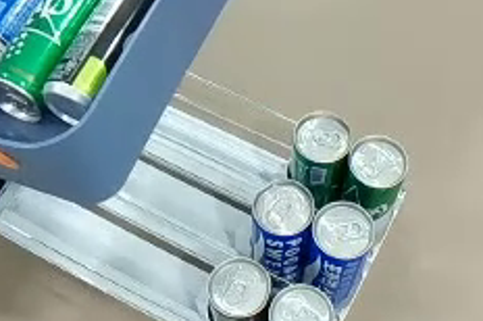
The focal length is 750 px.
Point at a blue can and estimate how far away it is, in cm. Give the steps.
Pixel: (342, 228)
Edge pixels: (312, 245), (366, 262)
Apparent size = √((366 − 312)² + (262 − 245)²) = 57 px
Physical size ≈ 4.6 cm
Distance = focal length × physical size ÷ apparent size = 750 × 4.6 ÷ 57 = 60.5 cm
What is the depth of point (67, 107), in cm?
54.1
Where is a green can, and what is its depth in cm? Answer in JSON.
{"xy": [19, 78], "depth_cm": 53.5}
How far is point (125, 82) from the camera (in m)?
0.511
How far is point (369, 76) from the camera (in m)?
0.847
